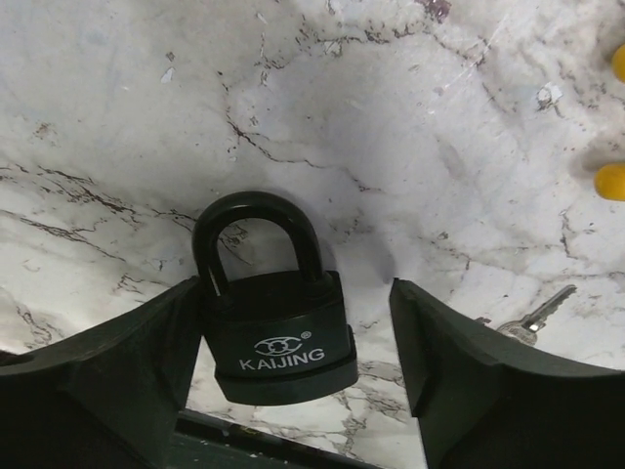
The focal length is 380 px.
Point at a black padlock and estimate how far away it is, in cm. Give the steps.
Pixel: (278, 334)
Opposite edges: (202, 313), (340, 280)
Apparent span = √((340 - 202)² + (313 - 280)²) = 142 px
Real span ≈ 5.1 cm
Depth = focal length × real span / apparent span = 380 × 5.1 / 142 = 13.6 cm
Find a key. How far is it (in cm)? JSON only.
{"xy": [523, 329], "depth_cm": 18.1}
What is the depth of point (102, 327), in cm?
9.3
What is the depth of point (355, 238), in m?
0.142
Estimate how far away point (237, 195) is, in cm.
12.1
